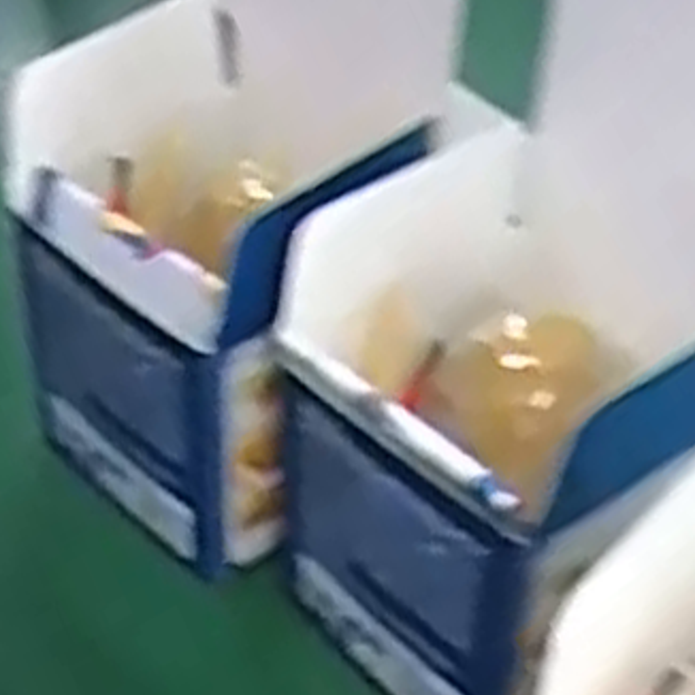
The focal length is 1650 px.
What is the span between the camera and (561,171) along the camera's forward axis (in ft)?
1.405

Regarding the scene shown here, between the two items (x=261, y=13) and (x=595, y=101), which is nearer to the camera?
(x=595, y=101)

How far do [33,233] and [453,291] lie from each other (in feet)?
0.372

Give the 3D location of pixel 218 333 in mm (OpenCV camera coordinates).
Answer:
(-31, -3, 399)

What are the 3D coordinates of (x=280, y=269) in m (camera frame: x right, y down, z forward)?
(-0.016, -0.018, 0.392)

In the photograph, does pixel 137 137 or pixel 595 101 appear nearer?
pixel 595 101

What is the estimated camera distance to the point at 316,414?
0.398 meters

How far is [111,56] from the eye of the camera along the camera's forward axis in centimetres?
44.7

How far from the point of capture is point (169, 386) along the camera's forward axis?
16.34 inches

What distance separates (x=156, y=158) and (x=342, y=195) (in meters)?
0.107

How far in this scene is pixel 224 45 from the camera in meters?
0.476

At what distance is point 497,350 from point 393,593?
66mm

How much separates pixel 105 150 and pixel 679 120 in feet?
0.524

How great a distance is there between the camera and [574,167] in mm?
428

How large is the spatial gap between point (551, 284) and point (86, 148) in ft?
0.441

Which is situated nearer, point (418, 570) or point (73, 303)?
point (418, 570)

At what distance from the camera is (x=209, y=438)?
42.5cm

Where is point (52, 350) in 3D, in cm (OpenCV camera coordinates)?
(-8.4, 0.1, 46.7)

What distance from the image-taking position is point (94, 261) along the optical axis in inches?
17.01

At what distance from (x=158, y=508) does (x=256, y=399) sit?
2.33 inches

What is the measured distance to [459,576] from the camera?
0.385m
